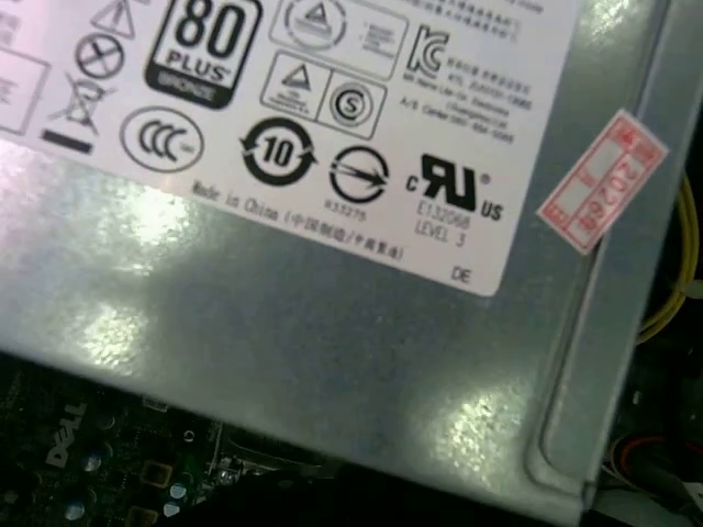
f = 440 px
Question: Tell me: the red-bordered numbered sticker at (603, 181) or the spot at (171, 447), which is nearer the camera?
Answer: the red-bordered numbered sticker at (603, 181)

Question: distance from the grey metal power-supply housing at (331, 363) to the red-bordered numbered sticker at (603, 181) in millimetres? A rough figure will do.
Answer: approximately 34 millimetres

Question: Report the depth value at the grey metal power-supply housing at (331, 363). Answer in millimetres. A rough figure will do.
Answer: approximately 42 millimetres

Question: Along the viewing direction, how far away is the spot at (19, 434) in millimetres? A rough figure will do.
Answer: approximately 172 millimetres

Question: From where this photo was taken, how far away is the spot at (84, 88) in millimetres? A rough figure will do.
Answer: approximately 41 millimetres

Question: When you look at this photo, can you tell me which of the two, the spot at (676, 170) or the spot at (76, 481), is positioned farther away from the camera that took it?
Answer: the spot at (76, 481)

